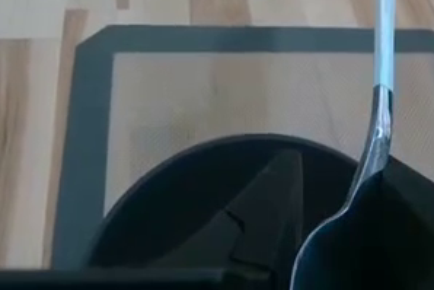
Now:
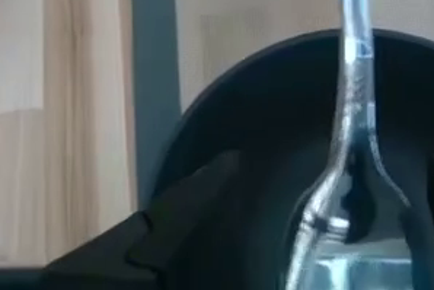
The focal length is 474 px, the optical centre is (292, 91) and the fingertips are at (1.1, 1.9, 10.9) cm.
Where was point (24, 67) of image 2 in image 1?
out of view
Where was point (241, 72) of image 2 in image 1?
[182, 158]
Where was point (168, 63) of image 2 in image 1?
[96, 163]
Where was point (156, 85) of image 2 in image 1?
[82, 182]
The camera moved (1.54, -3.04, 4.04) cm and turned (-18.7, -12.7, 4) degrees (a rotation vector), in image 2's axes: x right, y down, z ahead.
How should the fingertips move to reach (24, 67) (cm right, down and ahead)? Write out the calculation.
Same point in image 1: out of view, so can't triangulate
Depth by eye ≈ 25.5 cm
Right of the camera ≈ -14.6 cm
Down from the camera ≈ -1.3 cm
Offset = (right, down, depth) − fingertips = (-14.6, -1.3, 25.5) − (1.1, 1.9, 10.9) = (-15.7, -3.2, 14.6) cm
Between the fingers? no
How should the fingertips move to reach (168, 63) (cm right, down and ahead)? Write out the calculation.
Same point in image 1: (96, 163)
Lens distortion: small
With the camera's turn undone = (96, 163) rotated by (18.7, 12.7, -4) degrees = (211, 16)
Shift in y = 16 − 63 = -47 px
Pixels from centre = 16 − 91 = -75 px
Depth = (focal length × move down − pixels from centre × move ahead) ÷ shift = (474 × (-3.04) − (-75) × 4.04) ÷ (-47) = (-1440.96 − (-303)) ÷ (-47) = -1137.96 ÷ (-47) = 24.2 cm
Right of the camera = (x − centre x) × depth ÷ focal length = (168 − 292) × 24.2 ÷ 474 = -6.3 cm
Down from the camera = (y − centre y) × depth ÷ focal length = (63 − 91) × 24.2 ÷ 474 = -1.4 cm
Offset = (right, down, depth) − fingertips = (-6.3, -1.4, 24.2) − (1.1, 1.9, 10.9) = (-7.4, -3.3, 13.3) cm
Between the fingers? no
